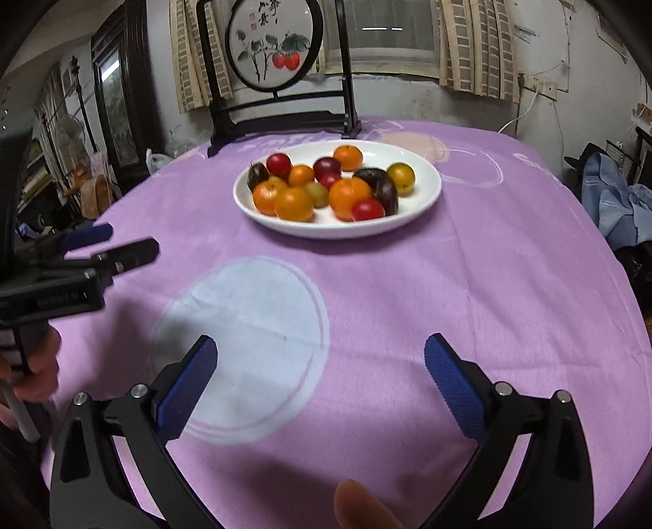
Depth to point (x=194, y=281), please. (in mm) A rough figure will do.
227

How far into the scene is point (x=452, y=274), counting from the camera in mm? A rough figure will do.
193

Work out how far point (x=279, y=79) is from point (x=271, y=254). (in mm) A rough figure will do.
446

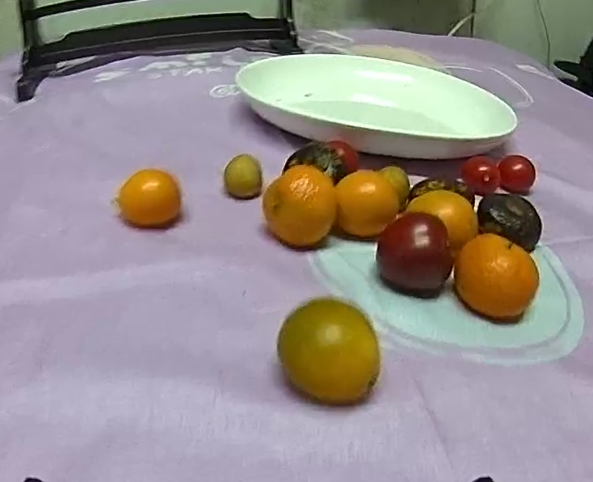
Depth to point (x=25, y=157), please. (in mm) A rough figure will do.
366

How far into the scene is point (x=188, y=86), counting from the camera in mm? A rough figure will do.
511

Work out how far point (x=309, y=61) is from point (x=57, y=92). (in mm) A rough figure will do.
287

